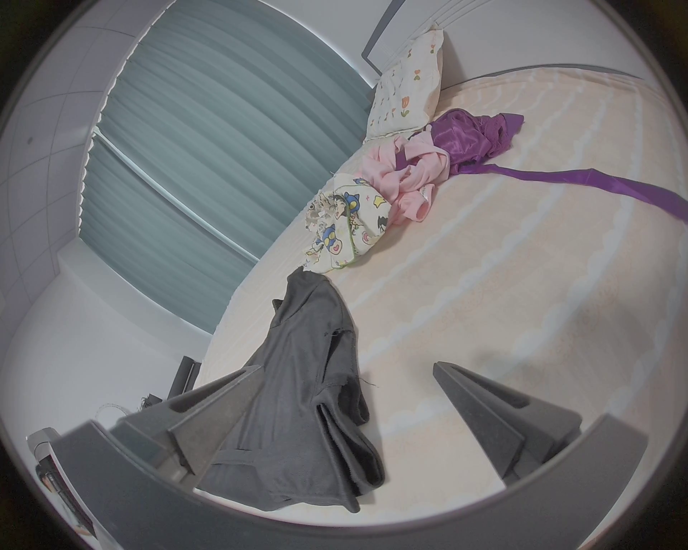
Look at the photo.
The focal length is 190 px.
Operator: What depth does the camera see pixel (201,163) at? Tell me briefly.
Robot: 45.2 inches, roughly.
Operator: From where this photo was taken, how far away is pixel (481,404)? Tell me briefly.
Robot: Roughly 1.9 inches from the viewpoint.
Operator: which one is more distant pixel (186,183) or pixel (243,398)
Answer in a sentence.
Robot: Pixel (186,183) is more distant.
